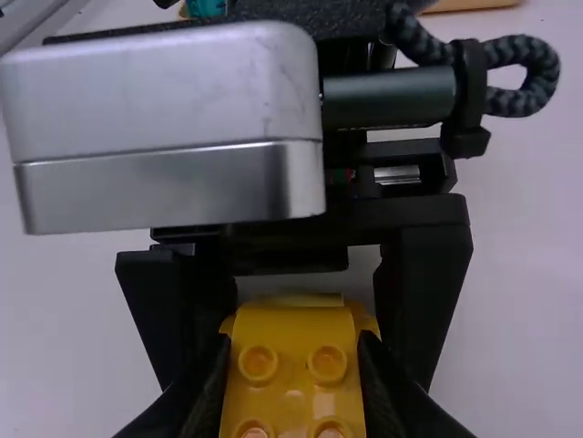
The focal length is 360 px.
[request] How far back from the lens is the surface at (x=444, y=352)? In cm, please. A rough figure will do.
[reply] approximately 14 centimeters
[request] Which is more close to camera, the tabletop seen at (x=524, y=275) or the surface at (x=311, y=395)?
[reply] the surface at (x=311, y=395)
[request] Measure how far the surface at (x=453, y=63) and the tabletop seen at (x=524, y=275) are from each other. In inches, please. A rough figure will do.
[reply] approximately 5 inches
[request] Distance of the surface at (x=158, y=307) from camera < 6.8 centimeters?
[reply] no
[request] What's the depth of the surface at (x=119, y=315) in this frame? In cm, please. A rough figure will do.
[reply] approximately 17 centimeters
